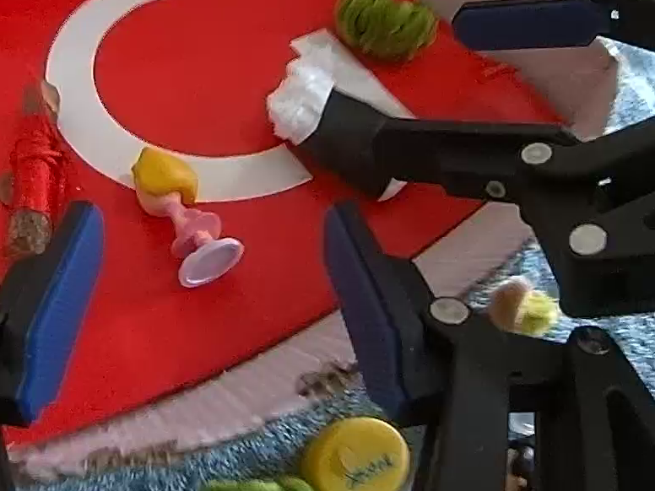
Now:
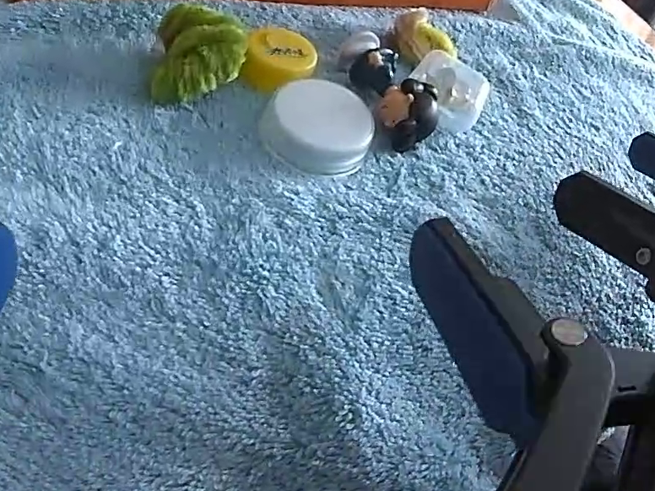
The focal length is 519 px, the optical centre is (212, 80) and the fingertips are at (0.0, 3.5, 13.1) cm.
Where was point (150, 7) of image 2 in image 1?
[164, 473]
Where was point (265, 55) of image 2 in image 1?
out of view
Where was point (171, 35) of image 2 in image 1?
out of view
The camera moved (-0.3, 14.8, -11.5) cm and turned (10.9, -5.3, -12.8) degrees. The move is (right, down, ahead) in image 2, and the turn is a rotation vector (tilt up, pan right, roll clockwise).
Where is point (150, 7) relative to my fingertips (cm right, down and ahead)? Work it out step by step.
Match in image 1: (164, 473)
Lens distortion: too large to triangulate
Depth by eye ≈ 21.2 cm
Right of the camera = (x − centre x) × depth / focal length = (150 − 212) × 21.2 / 519 = -2.5 cm
Down from the camera = (y − centre y) × depth / focal length = (7 − 80) × 21.2 / 519 = -3.0 cm
From the fingertips = (right, down, depth) − fingertips = (-2.5, -3.0, 21.2) − (0.0, 3.5, 13.1) = (-2.5, -6.5, 8.1) cm
Between the fingers? no
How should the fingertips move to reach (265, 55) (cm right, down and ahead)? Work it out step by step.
Match in image 1: out of view, so can't triangulate
Depth by eye ≈ 19.4 cm
Right of the camera = (x − centre x) × depth / focal length = (265 − 212) × 19.4 / 519 = 2.0 cm
Down from the camera = (y − centre y) × depth / focal length = (55 − 80) × 19.4 / 519 = -0.9 cm
From the fingertips = (right, down, depth) − fingertips = (2.0, -0.9, 19.4) − (0.0, 3.5, 13.1) = (2.0, -4.4, 6.3) cm
Between the fingers? no
